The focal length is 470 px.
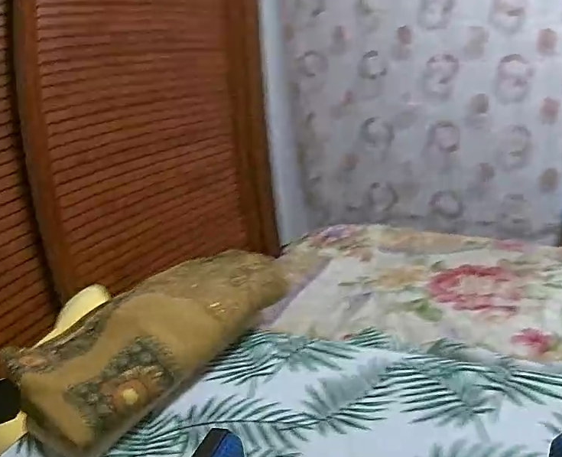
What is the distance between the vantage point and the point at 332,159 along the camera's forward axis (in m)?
2.347

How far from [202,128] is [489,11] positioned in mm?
1335

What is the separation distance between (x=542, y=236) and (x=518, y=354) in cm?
131.6

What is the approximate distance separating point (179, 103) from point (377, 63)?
1205 mm

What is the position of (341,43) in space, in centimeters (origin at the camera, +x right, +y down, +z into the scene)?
(24.2, -88.4, 215.8)

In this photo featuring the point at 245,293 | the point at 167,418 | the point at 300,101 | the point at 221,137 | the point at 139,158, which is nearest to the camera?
the point at 167,418

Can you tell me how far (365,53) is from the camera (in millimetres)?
2115

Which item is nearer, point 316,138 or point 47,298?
point 47,298

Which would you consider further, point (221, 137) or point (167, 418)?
point (221, 137)

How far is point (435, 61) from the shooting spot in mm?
1957

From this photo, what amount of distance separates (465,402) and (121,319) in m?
0.319

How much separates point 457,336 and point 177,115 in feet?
2.831

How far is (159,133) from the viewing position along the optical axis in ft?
3.813

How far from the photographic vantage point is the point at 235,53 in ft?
4.478

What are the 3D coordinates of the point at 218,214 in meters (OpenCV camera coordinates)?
(-0.181, -0.042, 1.373)

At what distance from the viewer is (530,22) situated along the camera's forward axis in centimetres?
169.4

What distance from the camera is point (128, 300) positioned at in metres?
0.464

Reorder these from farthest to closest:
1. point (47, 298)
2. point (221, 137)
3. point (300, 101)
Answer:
1. point (300, 101)
2. point (221, 137)
3. point (47, 298)

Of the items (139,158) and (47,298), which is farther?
(139,158)

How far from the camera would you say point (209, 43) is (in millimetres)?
1278

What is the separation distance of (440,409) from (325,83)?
211.3 centimetres

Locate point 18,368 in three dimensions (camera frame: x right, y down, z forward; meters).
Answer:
(-0.255, 0.114, 0.390)

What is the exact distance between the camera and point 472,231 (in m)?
2.051
